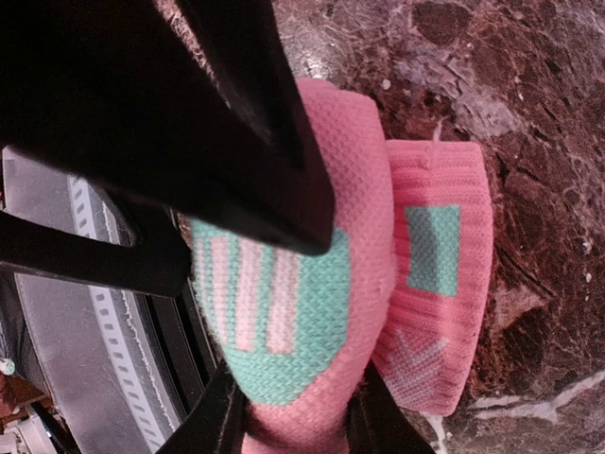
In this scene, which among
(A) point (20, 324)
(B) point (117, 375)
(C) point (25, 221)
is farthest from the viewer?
(A) point (20, 324)

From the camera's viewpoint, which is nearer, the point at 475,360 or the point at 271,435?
the point at 271,435

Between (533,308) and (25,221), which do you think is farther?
(533,308)

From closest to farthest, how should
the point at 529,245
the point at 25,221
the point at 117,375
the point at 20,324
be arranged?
1. the point at 25,221
2. the point at 529,245
3. the point at 117,375
4. the point at 20,324

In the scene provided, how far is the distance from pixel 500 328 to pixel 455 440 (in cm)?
4.6

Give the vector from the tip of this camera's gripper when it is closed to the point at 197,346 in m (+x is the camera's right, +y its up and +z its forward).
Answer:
(-0.049, -0.029, 0.070)

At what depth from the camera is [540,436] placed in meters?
0.071

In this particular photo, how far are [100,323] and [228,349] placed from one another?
0.200m

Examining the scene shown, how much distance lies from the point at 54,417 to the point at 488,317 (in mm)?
865

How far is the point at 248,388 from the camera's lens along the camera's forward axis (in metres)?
0.059

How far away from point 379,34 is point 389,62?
0.035 feet

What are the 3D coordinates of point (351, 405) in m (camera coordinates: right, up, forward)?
(0.012, -0.036, 0.058)

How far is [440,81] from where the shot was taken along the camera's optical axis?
0.260ft

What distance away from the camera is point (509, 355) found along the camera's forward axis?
0.077 metres

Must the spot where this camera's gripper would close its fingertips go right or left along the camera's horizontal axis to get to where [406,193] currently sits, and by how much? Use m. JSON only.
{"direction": "right", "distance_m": 0.028}

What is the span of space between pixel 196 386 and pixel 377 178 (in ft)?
0.496

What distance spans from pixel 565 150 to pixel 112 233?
0.697ft

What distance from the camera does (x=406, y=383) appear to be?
84 mm

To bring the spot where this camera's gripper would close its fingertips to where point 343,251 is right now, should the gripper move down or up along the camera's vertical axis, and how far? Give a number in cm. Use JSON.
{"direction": "up", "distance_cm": 2.6}

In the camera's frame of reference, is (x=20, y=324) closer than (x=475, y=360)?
No

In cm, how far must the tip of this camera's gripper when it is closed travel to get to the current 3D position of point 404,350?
3.0

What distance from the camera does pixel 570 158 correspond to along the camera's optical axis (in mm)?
63

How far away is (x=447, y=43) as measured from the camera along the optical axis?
0.076m

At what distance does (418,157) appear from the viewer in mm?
78

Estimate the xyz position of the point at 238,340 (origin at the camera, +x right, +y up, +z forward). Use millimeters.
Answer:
(-11, -22, 60)

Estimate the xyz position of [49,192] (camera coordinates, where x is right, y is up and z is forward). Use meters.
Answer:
(-0.226, 0.033, 0.242)

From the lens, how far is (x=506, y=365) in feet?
0.254
